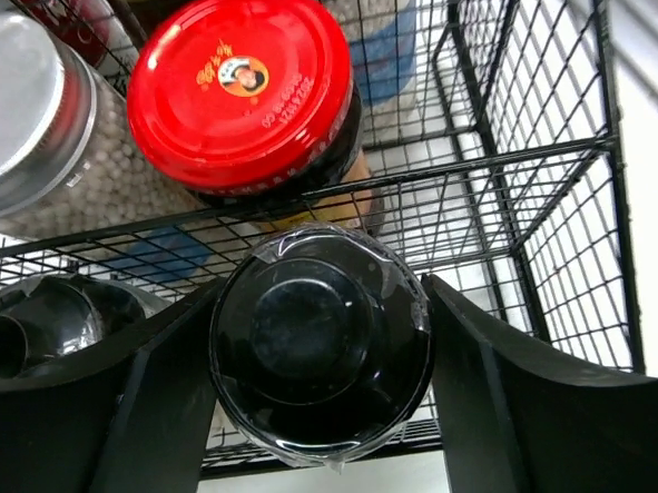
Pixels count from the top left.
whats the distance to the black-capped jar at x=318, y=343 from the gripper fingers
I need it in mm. The black-capped jar at x=318, y=343 is located 47 millimeters from the end effector's fingertips.
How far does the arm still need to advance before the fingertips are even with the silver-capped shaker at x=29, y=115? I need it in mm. Only counting the approach direction, the silver-capped shaker at x=29, y=115 is forward of the fingertip plane by 9 millimeters.
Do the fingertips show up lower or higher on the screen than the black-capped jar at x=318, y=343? In the picture, the fingertips appear higher than the black-capped jar at x=318, y=343.
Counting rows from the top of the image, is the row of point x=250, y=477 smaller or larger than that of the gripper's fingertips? The row number is larger for point x=250, y=477.
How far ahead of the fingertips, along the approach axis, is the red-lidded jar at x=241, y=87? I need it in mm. In the gripper's forward direction, the gap from the tips to the red-lidded jar at x=241, y=87 measures 23 millimeters.
